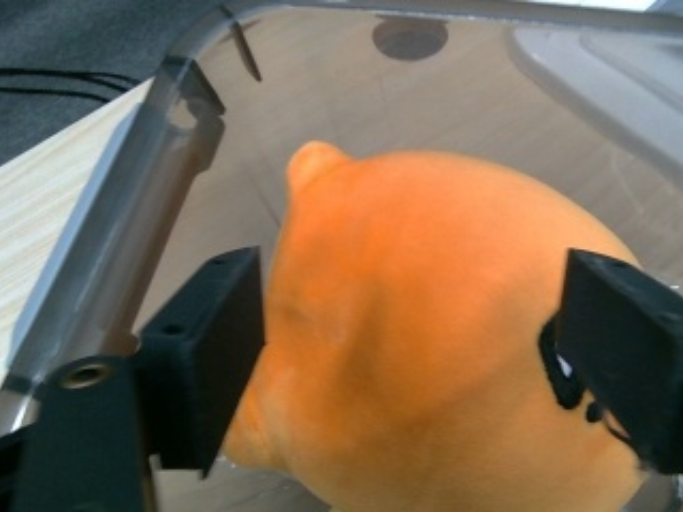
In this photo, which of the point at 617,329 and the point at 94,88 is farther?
the point at 94,88

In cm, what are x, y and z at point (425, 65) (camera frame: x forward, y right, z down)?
(29.3, 5.4, -12.2)

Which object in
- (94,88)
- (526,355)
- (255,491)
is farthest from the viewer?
(94,88)

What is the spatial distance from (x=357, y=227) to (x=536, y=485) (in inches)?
3.57

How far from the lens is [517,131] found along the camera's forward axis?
0.265 metres

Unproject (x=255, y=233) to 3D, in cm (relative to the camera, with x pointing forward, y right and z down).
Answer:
(26.0, -4.7, -1.2)

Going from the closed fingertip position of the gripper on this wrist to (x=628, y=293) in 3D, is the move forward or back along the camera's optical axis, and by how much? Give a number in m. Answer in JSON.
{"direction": "back", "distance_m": 0.036}

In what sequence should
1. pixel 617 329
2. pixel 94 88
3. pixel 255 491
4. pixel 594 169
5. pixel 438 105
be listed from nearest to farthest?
pixel 617 329, pixel 255 491, pixel 594 169, pixel 438 105, pixel 94 88

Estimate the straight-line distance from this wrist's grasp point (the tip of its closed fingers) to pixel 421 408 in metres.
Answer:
0.038

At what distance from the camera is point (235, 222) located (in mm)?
265

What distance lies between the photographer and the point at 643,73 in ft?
0.884

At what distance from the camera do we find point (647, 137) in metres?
0.252

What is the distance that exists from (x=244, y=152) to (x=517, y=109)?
0.544 feet

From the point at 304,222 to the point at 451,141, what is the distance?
143mm

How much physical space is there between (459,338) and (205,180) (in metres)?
0.199

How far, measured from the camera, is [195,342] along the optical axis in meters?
0.072

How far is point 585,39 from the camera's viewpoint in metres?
0.285

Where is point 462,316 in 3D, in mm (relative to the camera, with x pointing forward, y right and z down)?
(131, 35, 17)

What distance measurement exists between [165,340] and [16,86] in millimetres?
1485

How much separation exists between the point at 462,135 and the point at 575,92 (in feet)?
0.248

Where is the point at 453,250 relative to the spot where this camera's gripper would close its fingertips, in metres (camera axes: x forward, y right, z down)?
(0.026, 0.017, -0.009)

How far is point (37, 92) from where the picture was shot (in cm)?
121.9

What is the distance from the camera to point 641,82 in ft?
0.877

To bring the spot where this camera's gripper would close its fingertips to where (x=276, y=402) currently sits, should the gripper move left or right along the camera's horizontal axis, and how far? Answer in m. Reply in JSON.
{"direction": "left", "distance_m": 0.037}

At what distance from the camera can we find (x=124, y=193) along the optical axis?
0.130 metres

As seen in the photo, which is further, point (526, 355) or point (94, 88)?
point (94, 88)

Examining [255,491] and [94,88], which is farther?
[94,88]
